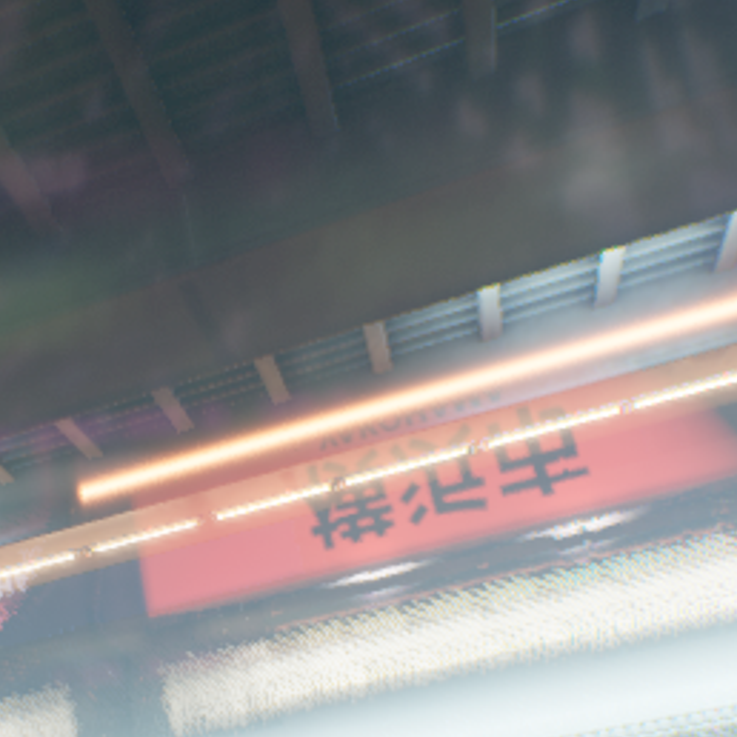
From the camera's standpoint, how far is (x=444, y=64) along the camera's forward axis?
456 inches

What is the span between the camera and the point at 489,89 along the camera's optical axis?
11.3 metres

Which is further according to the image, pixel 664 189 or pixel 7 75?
pixel 664 189

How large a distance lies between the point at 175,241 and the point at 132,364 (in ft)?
5.97

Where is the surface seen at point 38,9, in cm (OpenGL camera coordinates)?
(-341, 356, -972)

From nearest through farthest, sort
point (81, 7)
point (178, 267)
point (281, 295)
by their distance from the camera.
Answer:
point (81, 7), point (178, 267), point (281, 295)

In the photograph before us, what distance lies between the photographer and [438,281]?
12.2 meters

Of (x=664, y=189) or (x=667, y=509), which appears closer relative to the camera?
(x=664, y=189)

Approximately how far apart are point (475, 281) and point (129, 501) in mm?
7012

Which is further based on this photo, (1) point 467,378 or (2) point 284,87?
(1) point 467,378

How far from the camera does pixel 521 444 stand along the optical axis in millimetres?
16724

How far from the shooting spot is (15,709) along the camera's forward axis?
97.6 ft

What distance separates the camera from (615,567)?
2996 cm

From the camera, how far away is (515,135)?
10960mm

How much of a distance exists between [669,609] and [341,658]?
10.2m

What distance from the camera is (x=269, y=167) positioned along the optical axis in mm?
11333

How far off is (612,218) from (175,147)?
515 centimetres

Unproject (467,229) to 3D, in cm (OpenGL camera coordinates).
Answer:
(100, 146, -1149)

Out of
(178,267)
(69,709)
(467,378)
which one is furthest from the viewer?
(69,709)

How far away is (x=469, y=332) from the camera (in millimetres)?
16161

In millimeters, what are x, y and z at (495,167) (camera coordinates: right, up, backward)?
(1206, 1993, -10796)

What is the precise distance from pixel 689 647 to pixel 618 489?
17.6ft

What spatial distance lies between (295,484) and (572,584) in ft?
54.1
